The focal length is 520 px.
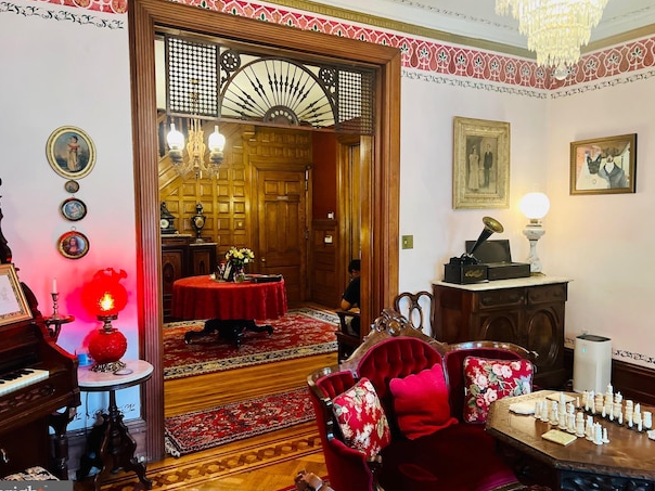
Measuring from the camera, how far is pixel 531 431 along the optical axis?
7.45 ft

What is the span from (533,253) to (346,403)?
3.14m

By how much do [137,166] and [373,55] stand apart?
6.65 ft

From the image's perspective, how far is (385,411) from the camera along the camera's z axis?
2.86 meters

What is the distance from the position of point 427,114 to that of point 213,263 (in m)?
4.64

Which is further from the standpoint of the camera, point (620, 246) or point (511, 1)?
point (620, 246)

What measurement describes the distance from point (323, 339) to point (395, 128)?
3234mm

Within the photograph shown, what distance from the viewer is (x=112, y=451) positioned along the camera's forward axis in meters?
3.03

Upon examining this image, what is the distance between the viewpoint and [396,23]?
13.8 ft

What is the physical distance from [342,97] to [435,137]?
91 centimetres

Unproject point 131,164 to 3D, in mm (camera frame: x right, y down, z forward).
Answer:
(-1217, -506, 3261)

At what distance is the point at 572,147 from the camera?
4928mm

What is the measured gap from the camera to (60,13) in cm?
304

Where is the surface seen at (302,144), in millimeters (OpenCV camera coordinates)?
(-440, -1745, 9032)

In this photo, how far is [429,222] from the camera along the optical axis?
448 centimetres

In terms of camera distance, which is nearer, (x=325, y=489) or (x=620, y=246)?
(x=325, y=489)

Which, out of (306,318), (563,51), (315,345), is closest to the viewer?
(563,51)

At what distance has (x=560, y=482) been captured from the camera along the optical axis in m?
2.03

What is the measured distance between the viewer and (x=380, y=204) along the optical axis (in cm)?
426

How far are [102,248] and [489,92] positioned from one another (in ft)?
11.7

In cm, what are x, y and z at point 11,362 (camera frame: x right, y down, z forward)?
(-151, 56, 251)

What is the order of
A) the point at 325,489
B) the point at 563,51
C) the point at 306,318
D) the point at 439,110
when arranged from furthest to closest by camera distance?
the point at 306,318 > the point at 439,110 > the point at 563,51 > the point at 325,489

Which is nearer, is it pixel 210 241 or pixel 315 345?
pixel 315 345
